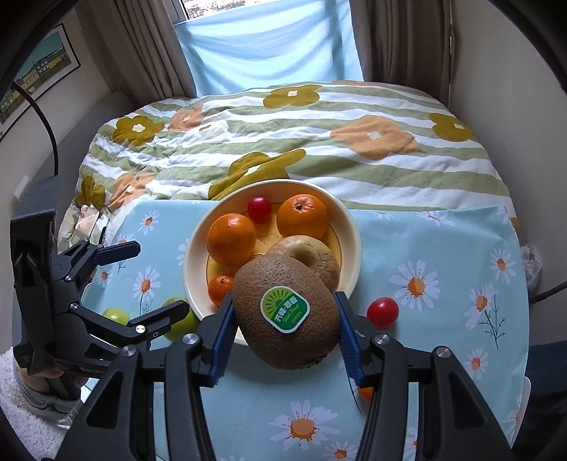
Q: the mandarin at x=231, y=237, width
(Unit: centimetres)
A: Somewhere near 5.5 centimetres.
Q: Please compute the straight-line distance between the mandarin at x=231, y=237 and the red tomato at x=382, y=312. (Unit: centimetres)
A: It's about 16.8 centimetres.
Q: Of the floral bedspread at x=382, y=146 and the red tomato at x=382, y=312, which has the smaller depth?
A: The red tomato is nearer the lens.
